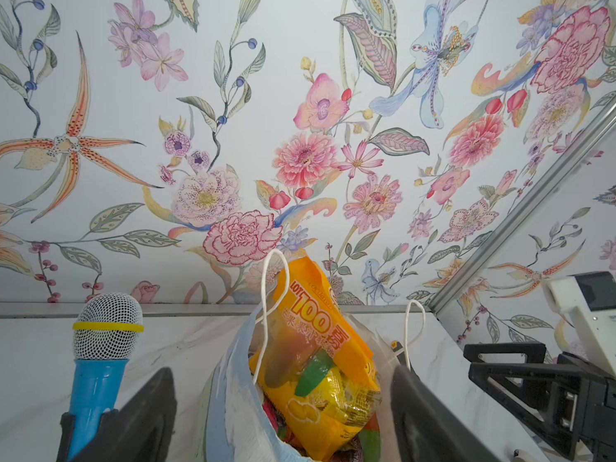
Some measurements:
<question>What is the two-direction offset between the gripper axis and the paper bag at (234, 417)? [millimetres] Roughly is fine. Spell it out.</question>
<answer>Thirty-eight millimetres to the left, one hundred forty-three millimetres down.</answer>
<question>Do you need to move left to be aligned with the blue microphone at (106, 327)? Reply YES or NO.</question>
<answer>YES.</answer>
